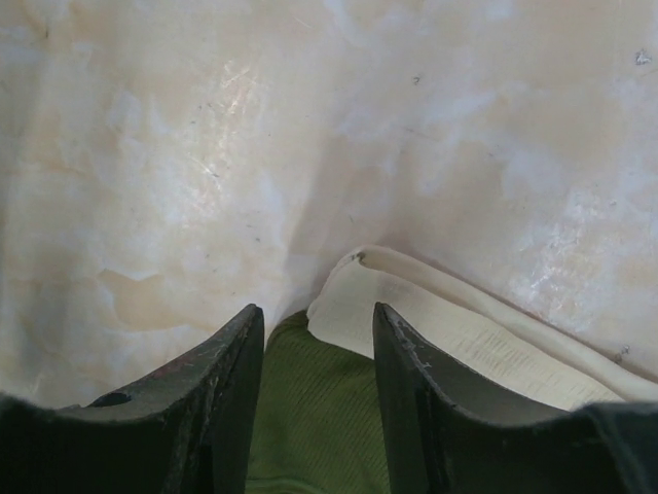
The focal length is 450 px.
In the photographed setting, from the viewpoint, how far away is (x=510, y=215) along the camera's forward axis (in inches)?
5.82

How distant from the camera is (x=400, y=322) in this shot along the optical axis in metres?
0.12

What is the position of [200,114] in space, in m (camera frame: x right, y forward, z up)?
(-0.046, 0.161, 0.048)

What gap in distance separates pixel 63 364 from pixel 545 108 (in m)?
0.23

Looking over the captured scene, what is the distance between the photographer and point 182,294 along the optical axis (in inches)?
7.38

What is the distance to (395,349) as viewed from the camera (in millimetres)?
102

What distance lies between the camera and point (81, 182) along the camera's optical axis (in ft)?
0.59

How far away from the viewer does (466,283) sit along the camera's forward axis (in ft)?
0.52

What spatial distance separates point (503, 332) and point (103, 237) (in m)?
0.17

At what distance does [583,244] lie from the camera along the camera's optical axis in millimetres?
145

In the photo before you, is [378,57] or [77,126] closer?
[378,57]

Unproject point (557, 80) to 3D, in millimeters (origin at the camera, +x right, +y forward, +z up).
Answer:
(69, 133, 50)

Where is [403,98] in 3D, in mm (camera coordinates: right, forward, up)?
(24, 144, 48)

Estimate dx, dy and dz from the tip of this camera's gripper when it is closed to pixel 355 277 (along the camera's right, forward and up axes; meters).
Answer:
(0.013, 0.015, 0.010)

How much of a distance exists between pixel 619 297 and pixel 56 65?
22.0cm

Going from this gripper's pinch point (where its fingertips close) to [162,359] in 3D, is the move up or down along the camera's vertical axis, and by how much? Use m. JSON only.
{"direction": "down", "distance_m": 0.030}

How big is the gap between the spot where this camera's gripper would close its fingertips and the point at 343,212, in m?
0.04

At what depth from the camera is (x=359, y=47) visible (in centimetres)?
14.2

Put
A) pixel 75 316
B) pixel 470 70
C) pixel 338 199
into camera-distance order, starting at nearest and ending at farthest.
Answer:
1. pixel 470 70
2. pixel 338 199
3. pixel 75 316

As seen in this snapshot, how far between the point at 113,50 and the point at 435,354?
15.3cm

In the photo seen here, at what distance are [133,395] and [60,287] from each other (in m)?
0.16

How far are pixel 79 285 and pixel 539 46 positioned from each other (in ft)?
0.66

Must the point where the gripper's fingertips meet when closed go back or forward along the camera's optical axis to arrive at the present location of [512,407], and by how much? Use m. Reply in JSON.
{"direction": "back", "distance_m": 0.082}

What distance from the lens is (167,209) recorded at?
17.6 centimetres

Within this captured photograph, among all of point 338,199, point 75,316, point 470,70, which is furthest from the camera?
point 75,316

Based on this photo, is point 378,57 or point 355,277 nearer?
point 378,57
